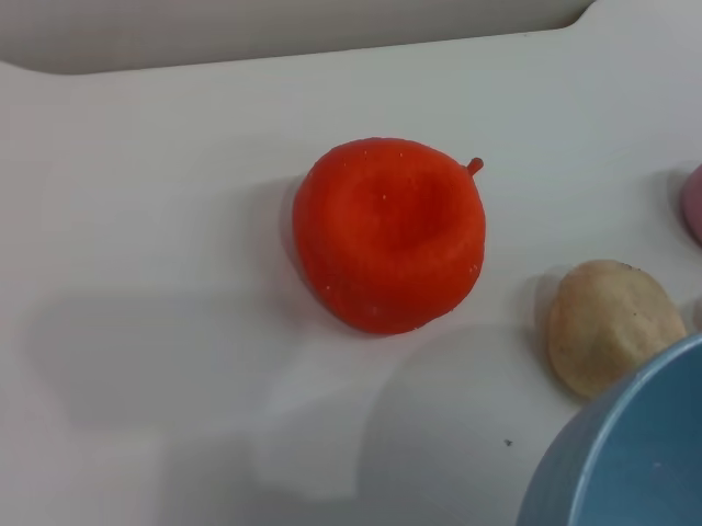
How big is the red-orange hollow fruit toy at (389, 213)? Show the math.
True size ≈ 8.0 cm
Opposite edges: (389, 138), (389, 333)
Apparent size = 333 − 138 = 195 px
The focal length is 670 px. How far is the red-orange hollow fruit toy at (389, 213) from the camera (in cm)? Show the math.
Depth = focal length × true size / apparent size = 670 × 8.0 / 195 = 27.5 cm
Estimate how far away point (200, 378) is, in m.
0.26
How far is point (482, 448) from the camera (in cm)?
27.8
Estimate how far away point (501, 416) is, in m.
0.29
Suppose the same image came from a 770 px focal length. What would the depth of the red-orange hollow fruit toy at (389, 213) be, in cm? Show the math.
Depth = focal length × true size / apparent size = 770 × 8.0 / 195 = 31.6 cm
